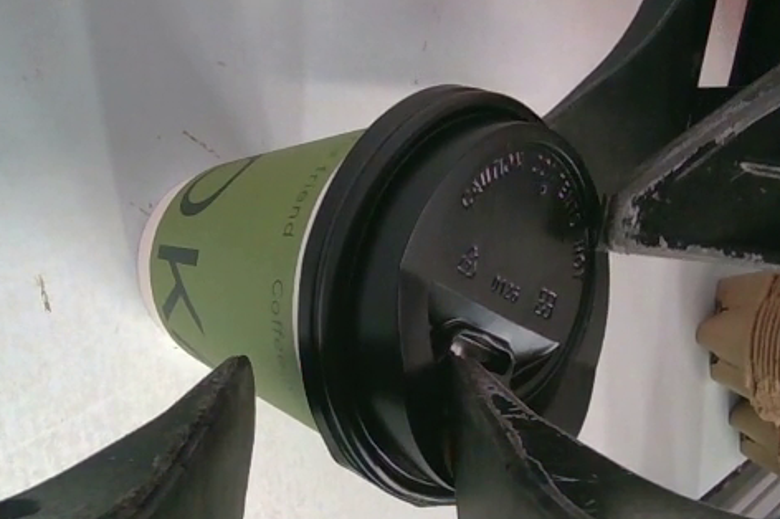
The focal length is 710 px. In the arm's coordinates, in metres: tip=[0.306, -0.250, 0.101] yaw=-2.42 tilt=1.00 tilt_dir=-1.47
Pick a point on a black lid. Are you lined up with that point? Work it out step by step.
Black lid: pixel (451, 257)
Going straight down, the gripper lands at: (348, 373)
Error right in the picture ≈ 0.007 m
Error up in the picture ≈ 0.026 m
Picture right, in the arm's axes = (cos(yaw), sin(yaw)) = (cos(-2.42), sin(-2.42)) = (-0.751, -0.661)
Picture up, in the arm's axes = (-sin(yaw), cos(yaw)) = (0.661, -0.751)
Move = error right × picture right + error up × picture up = 0.007 × (-0.751, -0.661) + 0.026 × (0.661, -0.751) = (0.012, -0.024) m
New position = tip + move = (0.306, -0.250) + (0.012, -0.024) = (0.318, -0.274) m
Distance to move = √(0.012² + (-0.024)²) = 0.027 m
Lined up (within 0.02 m)? 0.027 ≥ 0.02, so no
